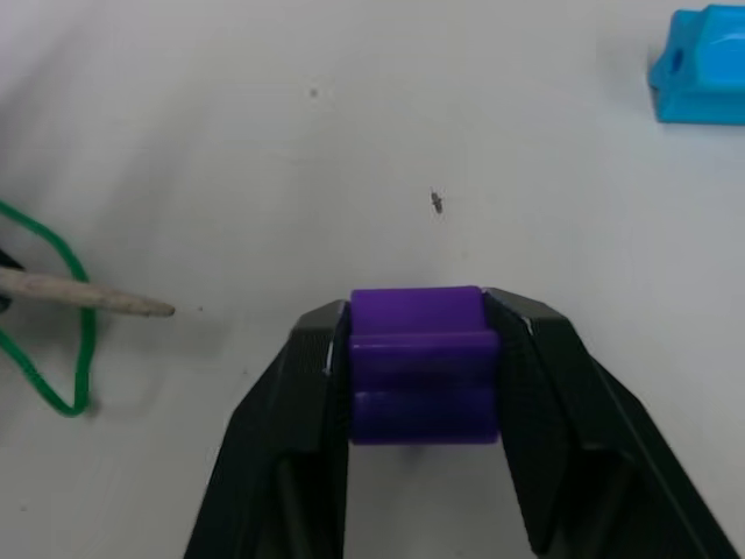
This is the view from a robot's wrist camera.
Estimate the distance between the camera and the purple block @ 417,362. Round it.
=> approximately 8 centimetres
